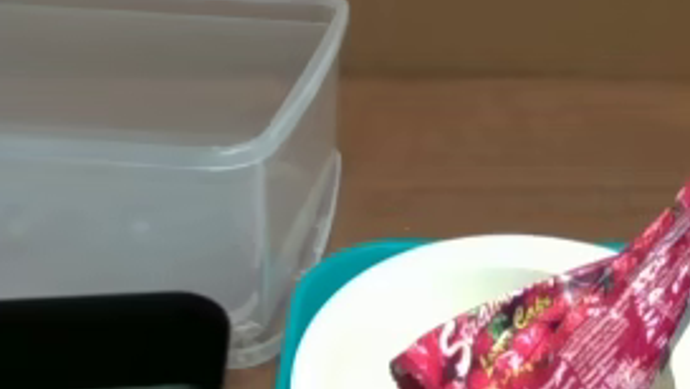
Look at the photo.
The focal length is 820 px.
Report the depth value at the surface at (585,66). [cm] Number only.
61.0

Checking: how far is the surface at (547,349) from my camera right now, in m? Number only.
0.256

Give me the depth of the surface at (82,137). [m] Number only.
0.528

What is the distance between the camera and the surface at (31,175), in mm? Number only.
313

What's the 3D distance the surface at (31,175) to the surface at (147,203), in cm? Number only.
4.3

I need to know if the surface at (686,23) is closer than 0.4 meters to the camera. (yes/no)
No.

